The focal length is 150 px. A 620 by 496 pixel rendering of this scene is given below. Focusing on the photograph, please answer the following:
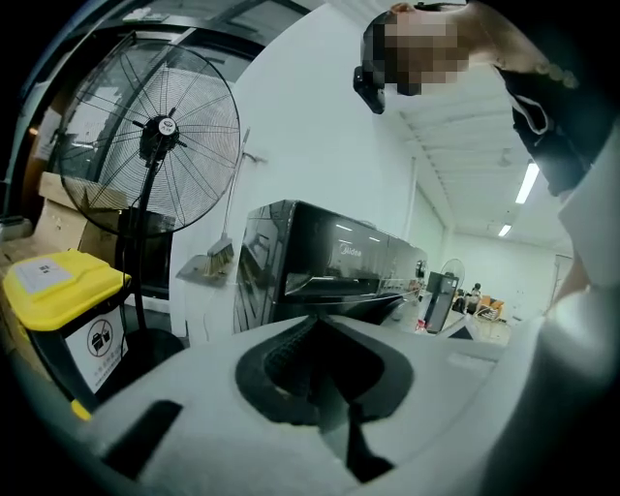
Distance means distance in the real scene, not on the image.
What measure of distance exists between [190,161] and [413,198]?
2442 mm

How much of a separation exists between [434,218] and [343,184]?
11.576ft

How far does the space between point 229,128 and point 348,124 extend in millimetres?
1024

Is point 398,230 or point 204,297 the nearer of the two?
point 204,297

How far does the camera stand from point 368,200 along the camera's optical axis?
1.350m

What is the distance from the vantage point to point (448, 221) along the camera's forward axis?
3.689m

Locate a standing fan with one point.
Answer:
(145, 146)

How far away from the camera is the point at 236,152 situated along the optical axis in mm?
641

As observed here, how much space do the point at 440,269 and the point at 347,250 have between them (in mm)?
5636

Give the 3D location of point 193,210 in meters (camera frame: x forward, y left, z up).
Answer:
(0.557, 0.559, 0.166)

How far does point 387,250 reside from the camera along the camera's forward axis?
27.5cm

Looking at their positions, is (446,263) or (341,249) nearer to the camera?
(341,249)

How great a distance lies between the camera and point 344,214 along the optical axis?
47.63 inches

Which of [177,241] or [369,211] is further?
[369,211]

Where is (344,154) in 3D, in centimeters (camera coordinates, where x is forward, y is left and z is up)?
(110.3, -25.8, 77.6)

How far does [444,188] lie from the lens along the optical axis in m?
2.481

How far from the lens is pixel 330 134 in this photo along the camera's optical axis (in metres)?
1.002

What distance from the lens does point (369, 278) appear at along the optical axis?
0.741 ft
